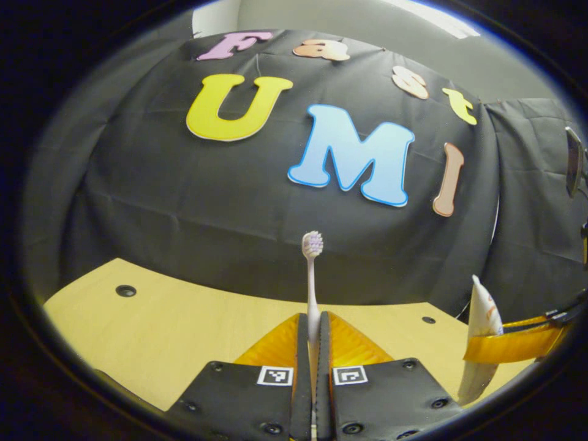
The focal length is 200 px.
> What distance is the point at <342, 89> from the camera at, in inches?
It's roughly 20.2 in from the lens.
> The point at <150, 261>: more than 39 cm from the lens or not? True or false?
True
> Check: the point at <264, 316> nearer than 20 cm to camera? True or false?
False
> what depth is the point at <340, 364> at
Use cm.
Looks like 6.5 cm.
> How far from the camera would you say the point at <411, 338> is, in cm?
About 33.5 cm.
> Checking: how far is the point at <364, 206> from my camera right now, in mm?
Somewhere near 554 mm.
